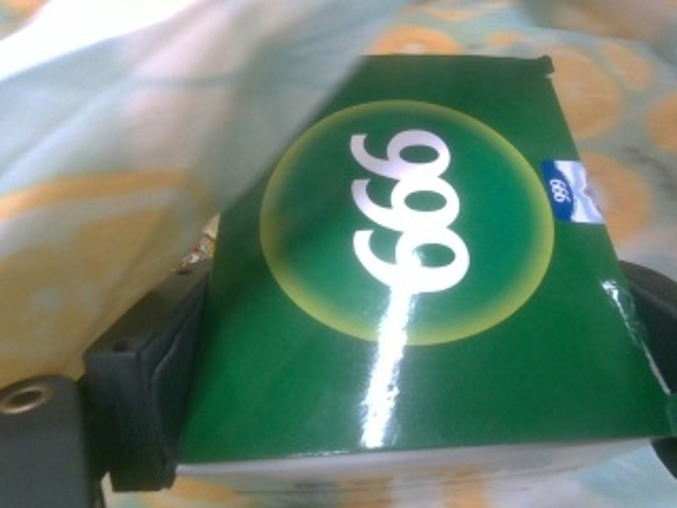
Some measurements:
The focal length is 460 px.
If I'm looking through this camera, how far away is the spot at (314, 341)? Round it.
7 centimeters or so.

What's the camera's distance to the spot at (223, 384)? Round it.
Looks like 7 centimeters.

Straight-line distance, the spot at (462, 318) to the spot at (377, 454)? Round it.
About 2 centimeters, straight-line.

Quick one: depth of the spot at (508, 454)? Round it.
Around 6 centimeters.

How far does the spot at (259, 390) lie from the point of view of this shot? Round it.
I'd say 6 centimeters.

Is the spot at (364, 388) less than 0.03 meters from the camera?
no

